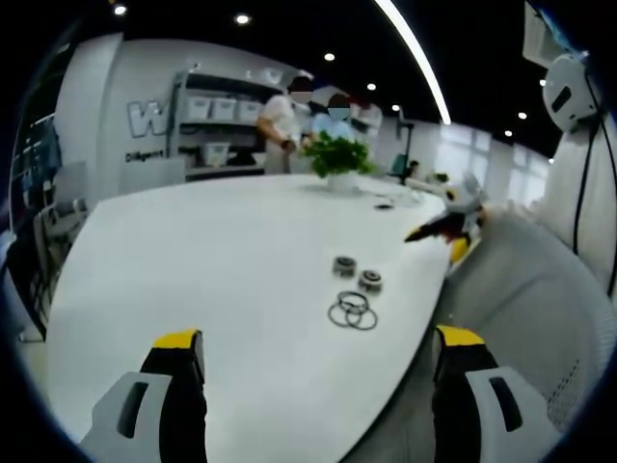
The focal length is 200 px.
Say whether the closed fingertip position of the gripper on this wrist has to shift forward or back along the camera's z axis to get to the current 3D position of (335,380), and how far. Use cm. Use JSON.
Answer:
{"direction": "forward", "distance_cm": 5.1}

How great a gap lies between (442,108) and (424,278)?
4755mm

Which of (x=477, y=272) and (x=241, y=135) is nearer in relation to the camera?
(x=477, y=272)

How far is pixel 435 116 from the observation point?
4.014m

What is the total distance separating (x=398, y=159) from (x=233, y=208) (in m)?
1.985

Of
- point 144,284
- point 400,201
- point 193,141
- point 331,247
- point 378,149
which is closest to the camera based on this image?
point 144,284

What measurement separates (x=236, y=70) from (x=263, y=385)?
345.3 cm

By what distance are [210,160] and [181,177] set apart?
1.228 metres

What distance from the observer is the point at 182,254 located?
0.336 metres

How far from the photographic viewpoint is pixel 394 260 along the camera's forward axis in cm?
41.6

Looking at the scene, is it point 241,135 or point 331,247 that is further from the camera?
point 241,135

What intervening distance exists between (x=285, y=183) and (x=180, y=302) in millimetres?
974

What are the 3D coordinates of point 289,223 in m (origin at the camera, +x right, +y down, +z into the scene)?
(-0.067, -0.036, 0.549)

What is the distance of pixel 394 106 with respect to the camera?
448.7 cm

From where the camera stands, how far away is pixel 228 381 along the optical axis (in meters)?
0.147

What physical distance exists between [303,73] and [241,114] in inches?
49.09

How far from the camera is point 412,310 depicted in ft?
0.898

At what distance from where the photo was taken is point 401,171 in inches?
79.71

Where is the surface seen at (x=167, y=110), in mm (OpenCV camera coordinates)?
(-1855, -1590, 1709)

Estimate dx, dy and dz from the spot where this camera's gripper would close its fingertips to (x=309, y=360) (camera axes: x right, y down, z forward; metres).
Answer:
(-0.008, 0.072, 0.073)

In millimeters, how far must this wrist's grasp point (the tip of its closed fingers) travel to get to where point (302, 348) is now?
109

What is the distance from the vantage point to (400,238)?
54.2 centimetres

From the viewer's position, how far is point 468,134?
3578 millimetres

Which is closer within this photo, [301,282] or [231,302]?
[231,302]

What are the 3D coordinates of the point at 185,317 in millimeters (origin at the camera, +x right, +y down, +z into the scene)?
(-162, 102, 206)

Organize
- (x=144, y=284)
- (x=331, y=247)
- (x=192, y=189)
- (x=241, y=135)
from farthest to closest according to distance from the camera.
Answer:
(x=241, y=135), (x=192, y=189), (x=331, y=247), (x=144, y=284)

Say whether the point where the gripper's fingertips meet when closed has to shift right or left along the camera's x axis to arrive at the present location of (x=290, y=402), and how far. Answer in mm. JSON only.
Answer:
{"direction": "left", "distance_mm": 25}
